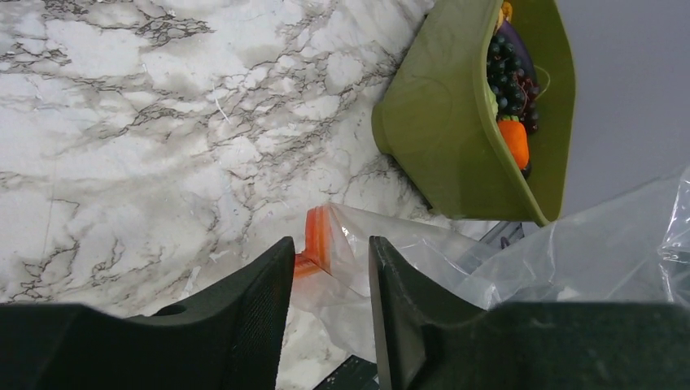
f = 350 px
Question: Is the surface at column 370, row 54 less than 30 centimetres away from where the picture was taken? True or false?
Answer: False

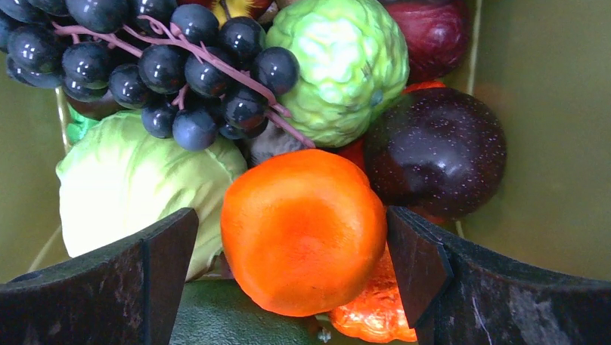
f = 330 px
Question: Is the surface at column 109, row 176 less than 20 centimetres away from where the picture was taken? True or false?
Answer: True

